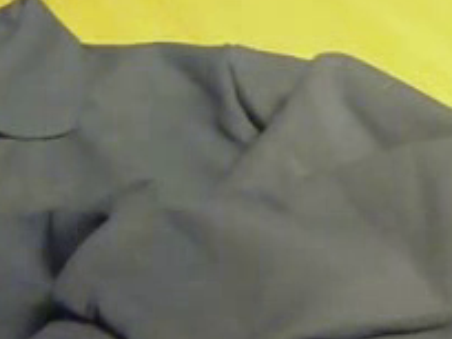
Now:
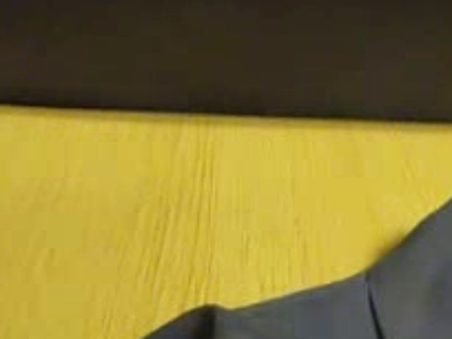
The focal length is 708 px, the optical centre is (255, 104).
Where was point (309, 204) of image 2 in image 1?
out of view
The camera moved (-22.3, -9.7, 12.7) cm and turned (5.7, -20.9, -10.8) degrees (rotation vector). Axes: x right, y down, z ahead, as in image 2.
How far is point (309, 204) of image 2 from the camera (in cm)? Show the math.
Same point in image 1: out of view, so can't triangulate
Depth ~ 35.0 cm
